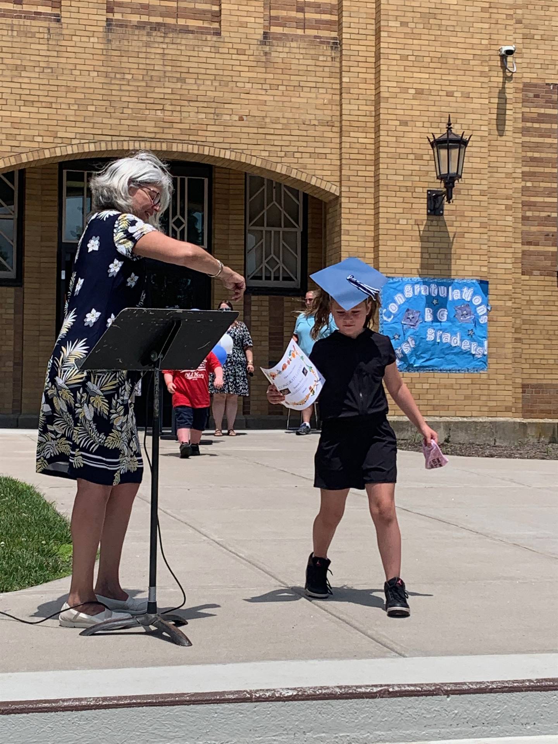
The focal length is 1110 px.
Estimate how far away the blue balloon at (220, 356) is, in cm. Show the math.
Endpoints: (214, 346), (226, 361)
Real size ≈ 19.9 cm
Size in pixels = √((226 - 214)² + (361 - 346)²) = 19 px
Depth = focal length × real size / size in pixels = 1110 × 19.9 / 19 = 1162.6 cm
